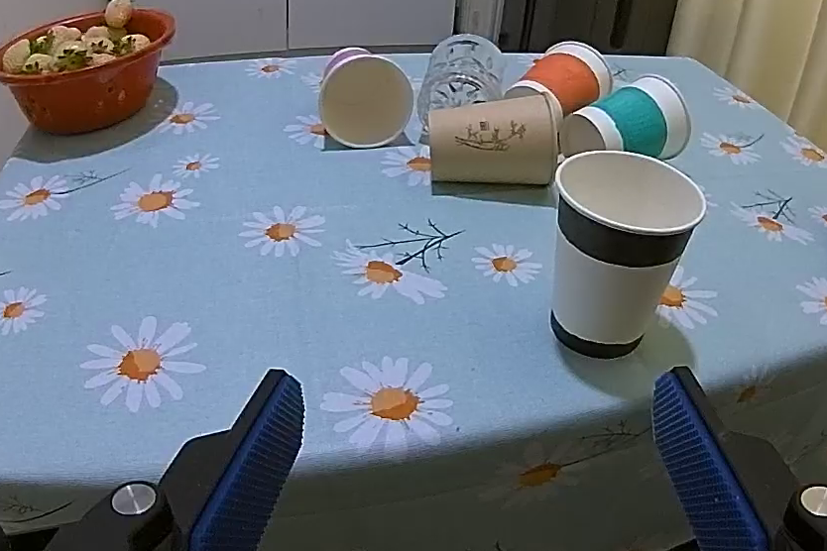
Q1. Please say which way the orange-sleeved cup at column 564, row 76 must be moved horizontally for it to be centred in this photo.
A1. Left

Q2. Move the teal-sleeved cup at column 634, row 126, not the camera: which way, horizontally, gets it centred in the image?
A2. Left

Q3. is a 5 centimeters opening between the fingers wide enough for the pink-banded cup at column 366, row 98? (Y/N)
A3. N

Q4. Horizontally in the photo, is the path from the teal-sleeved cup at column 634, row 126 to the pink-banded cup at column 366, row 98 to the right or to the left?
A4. Left

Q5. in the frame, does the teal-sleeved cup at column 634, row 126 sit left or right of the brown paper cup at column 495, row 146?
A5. Right

